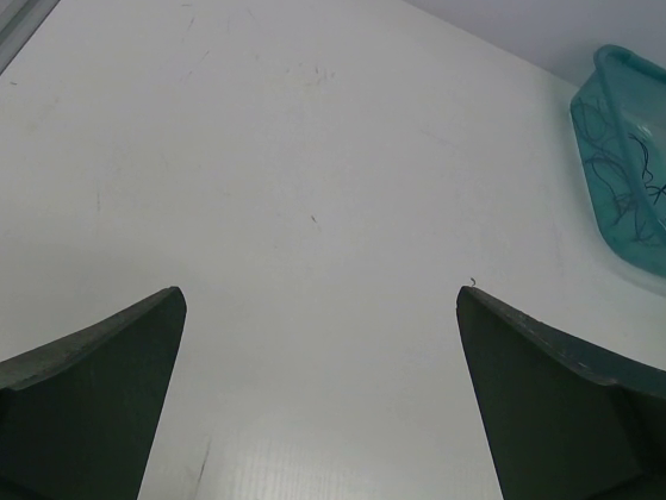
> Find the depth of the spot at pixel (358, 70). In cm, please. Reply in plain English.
The camera sees the spot at pixel (358, 70) at a depth of 56.7 cm.
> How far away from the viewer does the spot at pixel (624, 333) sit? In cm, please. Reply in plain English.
Measured from the camera, the spot at pixel (624, 333) is 53.3 cm away.
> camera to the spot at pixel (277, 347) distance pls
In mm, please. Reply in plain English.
From the lens, the spot at pixel (277, 347) is about 371 mm away.
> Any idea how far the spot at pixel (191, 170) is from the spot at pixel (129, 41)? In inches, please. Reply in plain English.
The real-world distance between the spot at pixel (191, 170) and the spot at pixel (129, 41) is approximately 6.4 in.
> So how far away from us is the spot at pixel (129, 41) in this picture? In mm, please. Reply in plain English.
The z-distance from the camera to the spot at pixel (129, 41) is 455 mm.
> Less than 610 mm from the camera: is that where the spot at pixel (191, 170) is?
yes
